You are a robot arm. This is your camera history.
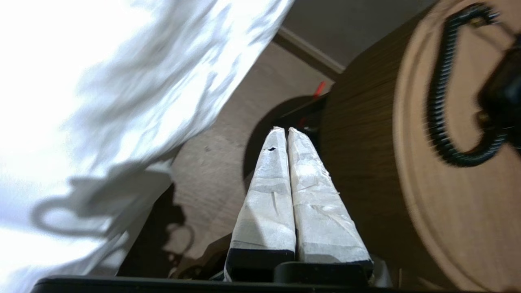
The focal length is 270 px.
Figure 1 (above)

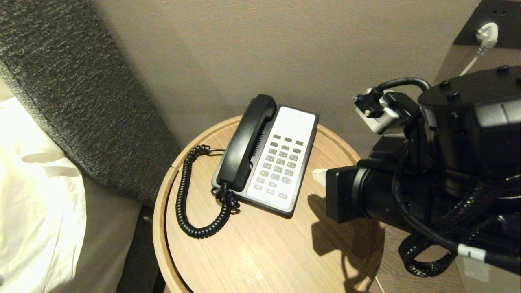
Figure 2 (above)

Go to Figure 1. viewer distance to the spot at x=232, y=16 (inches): 9
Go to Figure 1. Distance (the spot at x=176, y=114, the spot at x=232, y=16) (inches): 4
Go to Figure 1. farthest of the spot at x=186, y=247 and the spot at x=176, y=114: spot at x=186, y=247
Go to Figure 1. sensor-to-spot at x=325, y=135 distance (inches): 15
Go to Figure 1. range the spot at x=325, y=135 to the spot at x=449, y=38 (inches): 7
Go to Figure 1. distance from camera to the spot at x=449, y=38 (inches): 11
